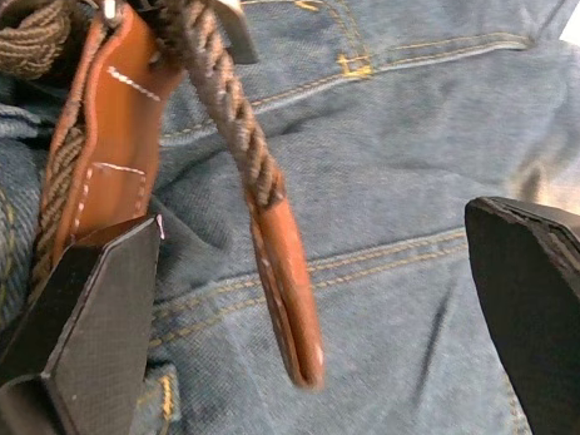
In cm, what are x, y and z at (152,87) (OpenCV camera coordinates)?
(-3.3, -3.1, 11.6)

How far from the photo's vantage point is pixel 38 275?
99mm

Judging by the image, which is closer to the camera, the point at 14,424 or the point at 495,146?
the point at 14,424

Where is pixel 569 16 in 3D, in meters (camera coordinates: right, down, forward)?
(0.190, -0.136, 0.328)

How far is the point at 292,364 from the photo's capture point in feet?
0.347

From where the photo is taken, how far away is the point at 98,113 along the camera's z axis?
0.096 metres

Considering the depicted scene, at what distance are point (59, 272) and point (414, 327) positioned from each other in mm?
191

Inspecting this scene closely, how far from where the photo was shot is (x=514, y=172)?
0.273m

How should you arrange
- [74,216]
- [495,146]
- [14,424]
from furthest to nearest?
[495,146] → [74,216] → [14,424]

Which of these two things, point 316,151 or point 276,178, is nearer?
point 276,178

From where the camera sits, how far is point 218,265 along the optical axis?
0.169 meters

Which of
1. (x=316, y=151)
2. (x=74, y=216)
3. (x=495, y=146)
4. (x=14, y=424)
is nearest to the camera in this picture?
(x=14, y=424)

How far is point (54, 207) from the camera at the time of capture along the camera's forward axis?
9.7 cm

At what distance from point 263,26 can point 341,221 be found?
0.085m

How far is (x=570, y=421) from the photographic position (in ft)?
0.229

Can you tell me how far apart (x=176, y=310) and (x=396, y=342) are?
0.114m

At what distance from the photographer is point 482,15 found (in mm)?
270

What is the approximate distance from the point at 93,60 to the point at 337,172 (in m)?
0.128

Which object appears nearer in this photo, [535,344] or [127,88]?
[535,344]

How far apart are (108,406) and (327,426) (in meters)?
0.148

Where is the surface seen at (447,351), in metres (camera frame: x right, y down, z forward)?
(0.079, 0.067, 0.244)

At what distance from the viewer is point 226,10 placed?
0.326 ft
